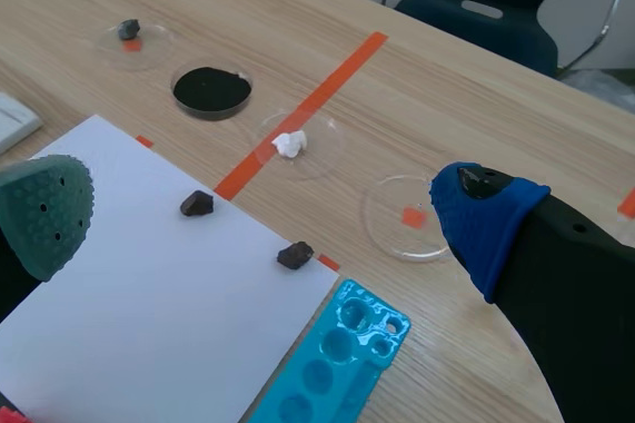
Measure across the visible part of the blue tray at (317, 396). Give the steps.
True size ~ 5.1 cm
Opposite edges: (292, 354), (365, 403)
Size in the image = sqrt((365 - 292)**2 + (403 - 354)**2) = 88 px
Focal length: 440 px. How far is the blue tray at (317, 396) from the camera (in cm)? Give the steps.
Depth = focal length * true size / size in the image = 440 * 5.1 / 88 = 25.5 cm
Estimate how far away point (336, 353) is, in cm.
26.3
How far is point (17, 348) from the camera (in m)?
0.31
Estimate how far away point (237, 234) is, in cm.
38.0
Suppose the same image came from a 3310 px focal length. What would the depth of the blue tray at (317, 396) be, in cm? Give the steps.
Depth = focal length * true size / size in the image = 3310 * 5.1 / 88 = 191.8 cm
